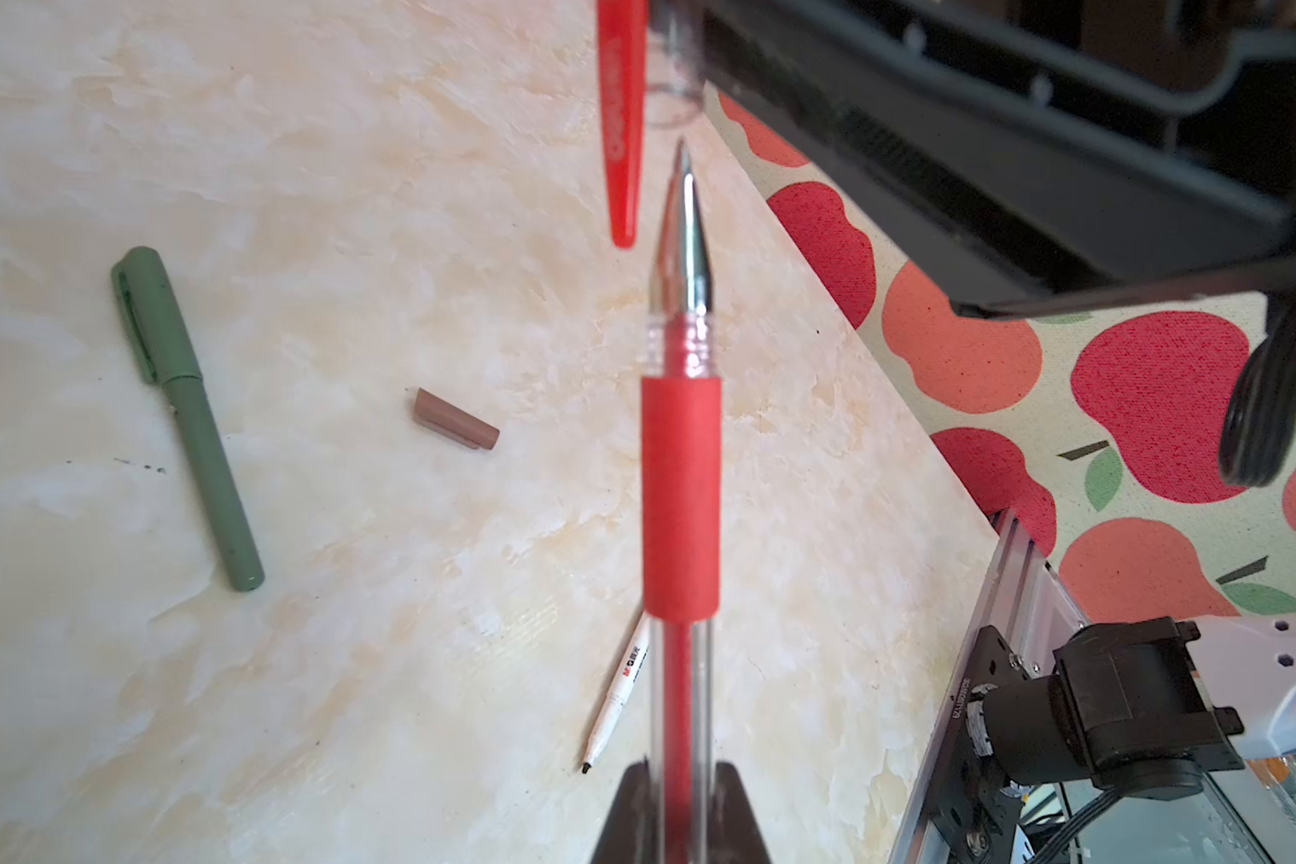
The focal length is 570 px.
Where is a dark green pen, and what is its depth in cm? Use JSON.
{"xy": [153, 318], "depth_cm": 22.0}
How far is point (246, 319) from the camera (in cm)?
25.2
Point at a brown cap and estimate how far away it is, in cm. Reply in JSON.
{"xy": [437, 414], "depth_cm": 27.6}
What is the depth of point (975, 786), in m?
0.39
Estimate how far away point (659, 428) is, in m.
0.06
